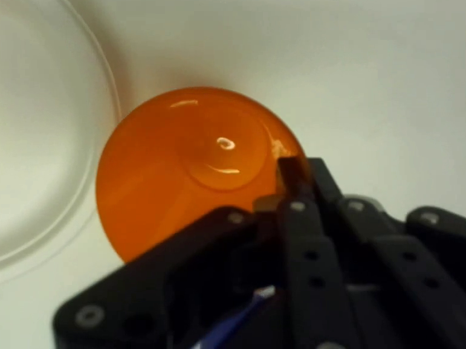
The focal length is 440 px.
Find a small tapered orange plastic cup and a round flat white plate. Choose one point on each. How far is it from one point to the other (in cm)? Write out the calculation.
Small tapered orange plastic cup: pixel (184, 168), depth: about 18.0 cm
Round flat white plate: pixel (26, 168), depth: about 23.0 cm
Difference in the image plane: about 8.5 cm
Depth difference = 23.0 - 18.0 = 5.0 cm
Straight-line distance = sqrt(difference in the image plane^2 + depth difference^2) = sqrt(8.5^2 + 5.0^2) = 9.9 cm
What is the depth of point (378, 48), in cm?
25.1
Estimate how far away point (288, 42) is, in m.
0.24
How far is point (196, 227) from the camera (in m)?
0.12
